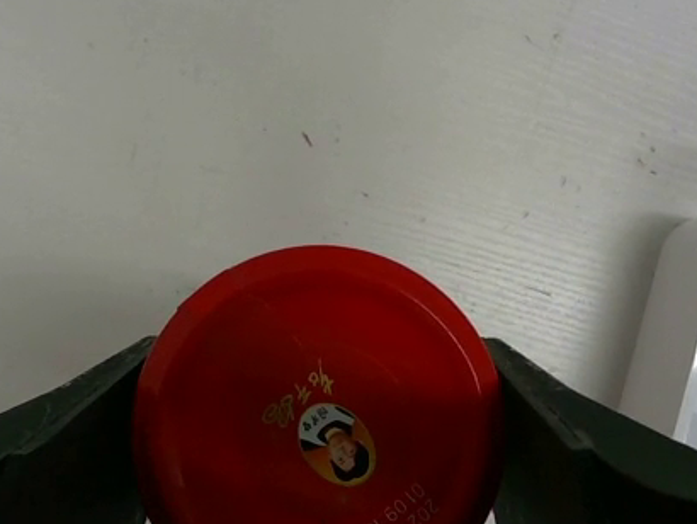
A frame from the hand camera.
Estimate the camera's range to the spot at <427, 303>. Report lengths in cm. 11.6 cm.
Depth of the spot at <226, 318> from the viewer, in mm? 114 mm.
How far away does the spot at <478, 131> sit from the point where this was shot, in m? 0.257 m.
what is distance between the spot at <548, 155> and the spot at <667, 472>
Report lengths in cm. 19.9 cm.
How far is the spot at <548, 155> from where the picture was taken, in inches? 10.1 in.
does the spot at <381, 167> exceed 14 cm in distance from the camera Yes.
